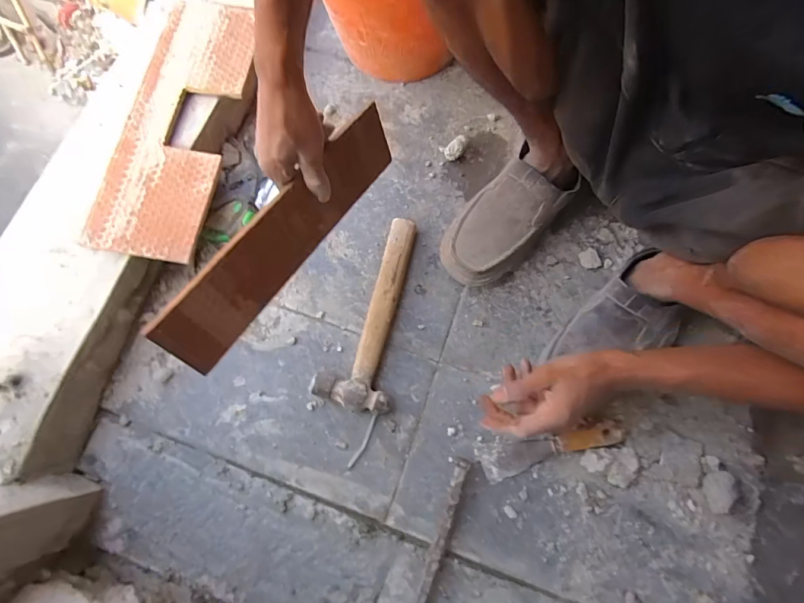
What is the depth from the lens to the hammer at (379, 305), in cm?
52.5
